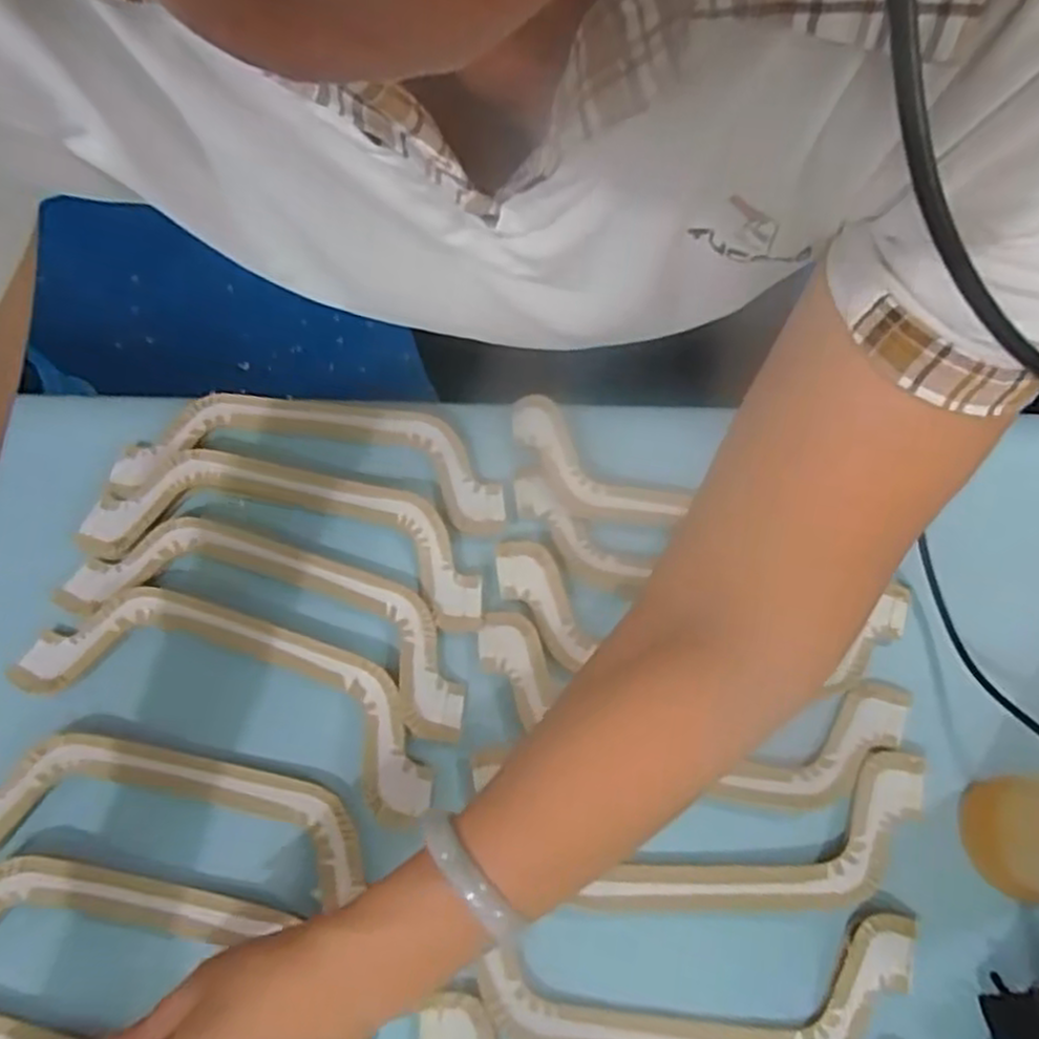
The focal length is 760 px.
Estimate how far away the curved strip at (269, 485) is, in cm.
50.6
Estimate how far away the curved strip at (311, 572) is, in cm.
49.2
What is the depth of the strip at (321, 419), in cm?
53.7
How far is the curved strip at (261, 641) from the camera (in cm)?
46.9
